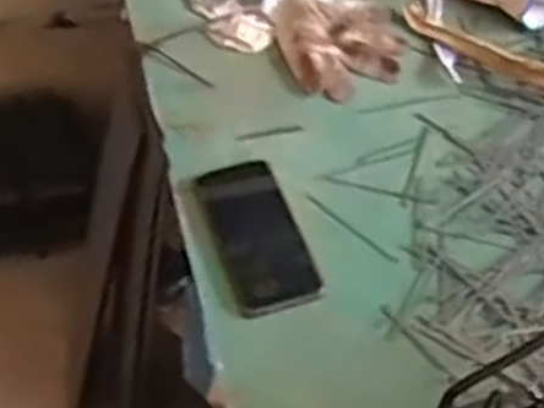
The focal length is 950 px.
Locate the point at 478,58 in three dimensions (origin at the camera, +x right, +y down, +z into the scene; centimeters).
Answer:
(22.4, -15.8, 102.8)

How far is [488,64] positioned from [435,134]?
0.122m

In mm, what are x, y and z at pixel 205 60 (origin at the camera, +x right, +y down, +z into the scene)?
(-73, -156, 1037)

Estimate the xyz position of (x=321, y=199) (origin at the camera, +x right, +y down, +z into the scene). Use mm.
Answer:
(47, -5, 912)

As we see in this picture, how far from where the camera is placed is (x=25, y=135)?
5.026 feet

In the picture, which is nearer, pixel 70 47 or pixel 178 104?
pixel 178 104

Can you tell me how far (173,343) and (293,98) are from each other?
389mm

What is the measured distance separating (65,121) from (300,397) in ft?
3.065

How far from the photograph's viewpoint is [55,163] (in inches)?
60.04

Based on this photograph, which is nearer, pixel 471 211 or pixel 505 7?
pixel 471 211

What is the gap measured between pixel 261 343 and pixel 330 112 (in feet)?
0.940

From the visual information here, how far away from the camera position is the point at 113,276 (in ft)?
4.157

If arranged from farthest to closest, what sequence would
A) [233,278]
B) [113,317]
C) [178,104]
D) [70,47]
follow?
[70,47]
[113,317]
[178,104]
[233,278]

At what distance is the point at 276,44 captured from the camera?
104.9 centimetres

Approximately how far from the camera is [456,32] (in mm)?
1050

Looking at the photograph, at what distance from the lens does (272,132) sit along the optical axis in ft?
3.153

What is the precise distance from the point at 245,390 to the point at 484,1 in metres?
0.549

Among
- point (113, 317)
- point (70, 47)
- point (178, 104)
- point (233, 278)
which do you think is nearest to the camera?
point (233, 278)

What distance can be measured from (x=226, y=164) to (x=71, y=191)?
2.047 ft

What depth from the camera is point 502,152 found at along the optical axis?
94.1cm

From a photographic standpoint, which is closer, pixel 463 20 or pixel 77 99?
pixel 463 20

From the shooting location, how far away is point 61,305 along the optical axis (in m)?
1.529

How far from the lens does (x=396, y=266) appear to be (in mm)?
862
